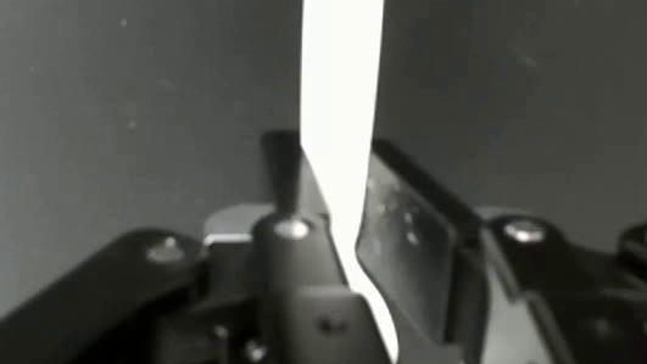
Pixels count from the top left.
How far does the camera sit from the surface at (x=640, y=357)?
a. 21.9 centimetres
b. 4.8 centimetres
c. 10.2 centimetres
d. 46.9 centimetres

c. 10.2 centimetres

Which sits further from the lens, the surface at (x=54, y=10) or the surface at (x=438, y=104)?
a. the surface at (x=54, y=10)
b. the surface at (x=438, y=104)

b. the surface at (x=438, y=104)

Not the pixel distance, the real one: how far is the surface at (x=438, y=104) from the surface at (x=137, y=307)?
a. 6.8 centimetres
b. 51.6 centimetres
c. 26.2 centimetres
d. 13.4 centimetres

d. 13.4 centimetres

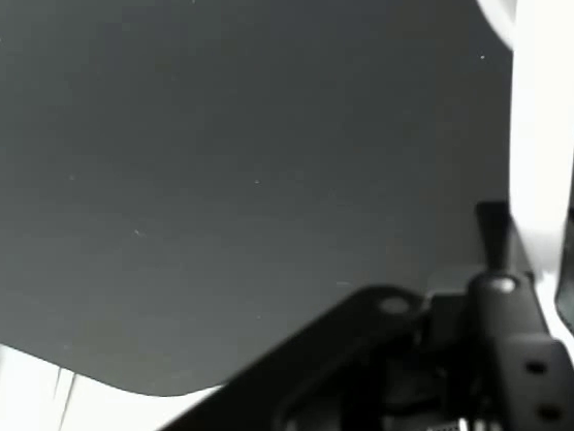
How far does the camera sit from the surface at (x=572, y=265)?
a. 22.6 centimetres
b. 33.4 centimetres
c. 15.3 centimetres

c. 15.3 centimetres

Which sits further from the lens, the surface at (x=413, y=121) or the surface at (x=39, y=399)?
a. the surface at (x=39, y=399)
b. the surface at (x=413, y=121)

a. the surface at (x=39, y=399)

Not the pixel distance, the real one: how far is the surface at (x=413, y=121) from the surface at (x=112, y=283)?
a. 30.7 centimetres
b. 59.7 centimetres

a. 30.7 centimetres

